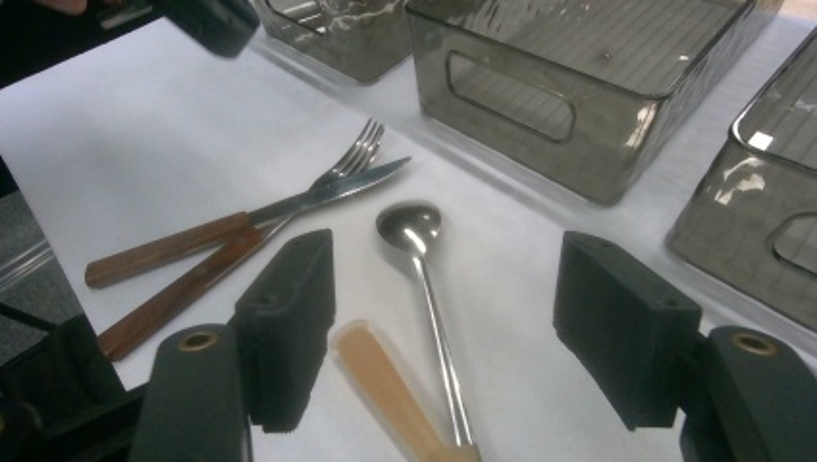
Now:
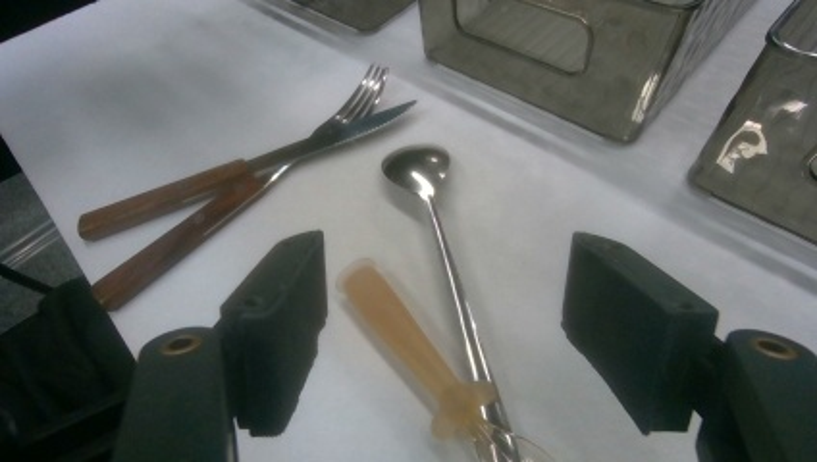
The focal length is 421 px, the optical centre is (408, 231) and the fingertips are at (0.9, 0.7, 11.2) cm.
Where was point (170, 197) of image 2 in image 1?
[174, 248]
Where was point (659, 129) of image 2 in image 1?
[640, 191]
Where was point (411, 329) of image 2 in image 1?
[399, 392]
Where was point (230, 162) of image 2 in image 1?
[232, 214]
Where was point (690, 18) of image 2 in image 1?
[662, 105]
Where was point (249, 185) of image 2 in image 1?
[250, 238]
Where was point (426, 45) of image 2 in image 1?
[421, 99]
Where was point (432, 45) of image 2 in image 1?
[427, 100]
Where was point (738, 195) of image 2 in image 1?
[711, 263]
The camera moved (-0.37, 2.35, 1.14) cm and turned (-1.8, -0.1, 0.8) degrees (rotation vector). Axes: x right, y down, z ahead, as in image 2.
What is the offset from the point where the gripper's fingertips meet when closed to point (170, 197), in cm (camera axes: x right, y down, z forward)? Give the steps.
Match in image 1: (174, 248)
Lens distortion: small
With the camera's turn undone = (174, 248) rotated by (1.8, 0.1, -0.8) degrees = (175, 238)
Shift in y = 238 - 197 = 41 px
Pixels from centre = 238 - 231 = 7 px
Depth = (focal length * move down - pixels from centre * move ahead) / shift = (421 * 2.35 - 7 * 1.14) / 41 = (989.35 - 7.98) / 41 = 981.37 / 41 = 23.9 cm
Right of the camera = (x - centre x) * depth / focal length = (170 - 408) * 23.9 / 421 = -13.5 cm
Down from the camera = (y - centre y) * depth / focal length = (197 - 231) * 23.9 / 421 = -1.9 cm
From the fingertips = (right, down, depth) - fingertips = (-13.5, -1.9, 23.9) - (0.9, 0.7, 11.2) = (-14.4, -2.6, 12.7) cm
Would closing now pinch that exact spot? no
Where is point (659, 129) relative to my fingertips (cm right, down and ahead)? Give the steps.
Match in image 1: (640, 191)
Lens distortion: small
With the camera's turn undone = (640, 191) rotated by (1.8, 0.1, -0.8) degrees = (641, 174)
Shift in y = 174 - 129 = 45 px
Pixels from centre = 174 - 231 = -57 px
Depth = (focal length * move down - pixels from centre * move ahead) / shift = (421 * 2.35 - (-57) * 1.14) / 45 = (989.35 - (-64.98)) / 45 = 1054.33 / 45 = 23.4 cm
Right of the camera ~ 14.2 cm
Down from the camera ~ -5.7 cm
From the fingertips = (right, down, depth) - fingertips = (14.2, -5.7, 23.4) - (0.9, 0.7, 11.2) = (13.3, -6.4, 12.2) cm
Would closing now pinch that exact spot? no
